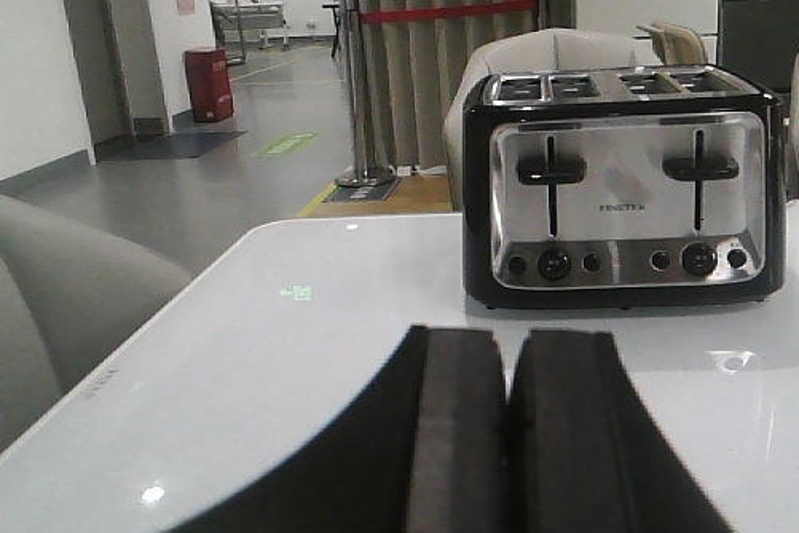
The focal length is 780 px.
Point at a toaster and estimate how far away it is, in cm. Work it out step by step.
Location: (625, 187)
Opposite edges: (464, 191), (782, 182)
Span in the image = √((782 - 464)² + (191 - 182)²) = 318 px
True span ≈ 25.2 cm
Depth = focal length × true span / span in the image = 780 × 25.2 / 318 = 61.8 cm
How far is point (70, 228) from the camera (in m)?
0.715
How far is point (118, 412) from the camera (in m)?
0.533
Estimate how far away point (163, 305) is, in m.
0.747
